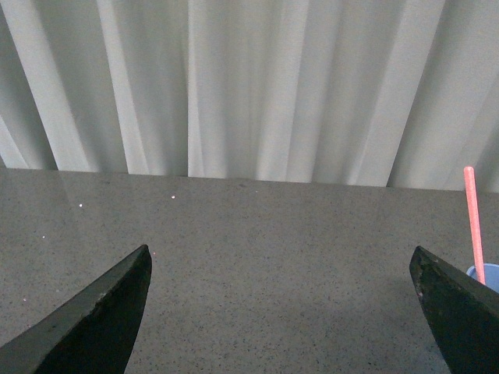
The camera sees the cup at a depth of 33.8 centimeters.
The left/right displacement of the cup relative to the tool tip is 25.8 centimeters to the right.
In tool coordinates, the vertical delta from the gripper's pointing axis to the cup is 17.4 centimeters down.
